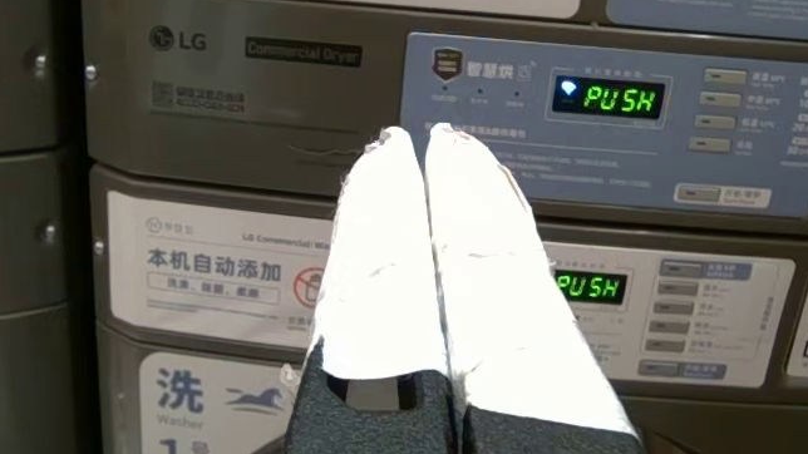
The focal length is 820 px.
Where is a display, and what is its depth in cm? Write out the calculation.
Location: (582, 95)
Opposite edges: (553, 93), (662, 102)
Apparent size = √((662 - 553)² + (102 - 93)²) = 109 px
True size ≈ 7.0 cm
Distance from the camera = focal length · true size / apparent size = 820 · 7.0 / 109 = 52.7 cm
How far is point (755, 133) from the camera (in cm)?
53.1
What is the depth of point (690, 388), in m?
0.603
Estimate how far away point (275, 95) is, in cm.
54.6
